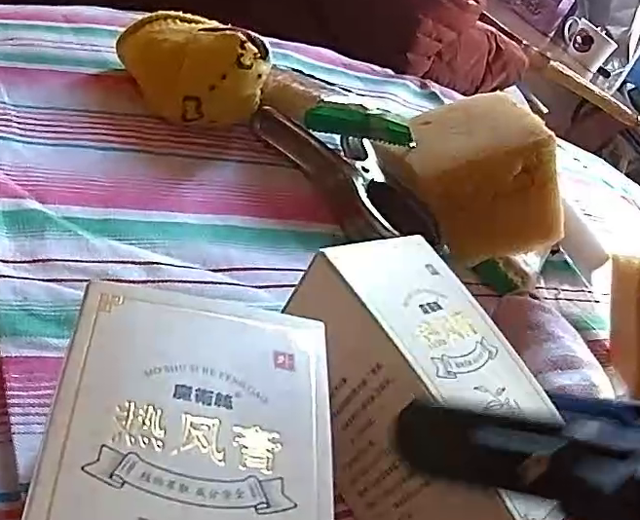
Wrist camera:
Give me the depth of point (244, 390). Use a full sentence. Point (244, 390) sits 0.109 m from the camera.
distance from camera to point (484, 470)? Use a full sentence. Point (484, 470) lies at roughly 0.127 m from the camera.
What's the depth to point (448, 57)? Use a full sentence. The distance between the lens and point (448, 57) is 0.621 m.
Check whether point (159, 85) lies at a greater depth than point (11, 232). Yep.
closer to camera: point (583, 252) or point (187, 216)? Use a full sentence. Of point (583, 252) and point (187, 216), the lower depth value goes to point (187, 216).
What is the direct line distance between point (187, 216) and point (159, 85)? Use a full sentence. The estimated distance from point (159, 85) to point (187, 216) is 0.079 m.
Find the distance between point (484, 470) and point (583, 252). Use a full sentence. The estimated distance from point (583, 252) to point (484, 470) is 0.271 m.
